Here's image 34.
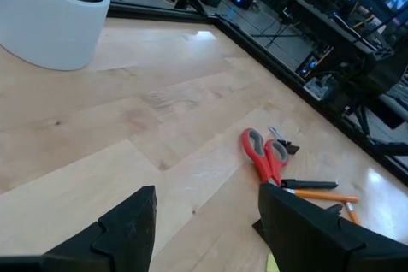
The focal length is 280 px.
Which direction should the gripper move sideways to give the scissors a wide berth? left
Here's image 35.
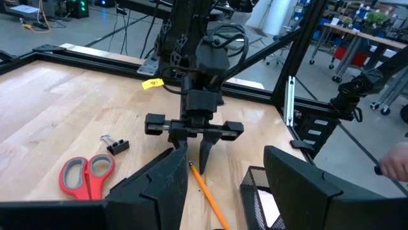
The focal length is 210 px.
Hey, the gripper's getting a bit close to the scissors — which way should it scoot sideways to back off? right
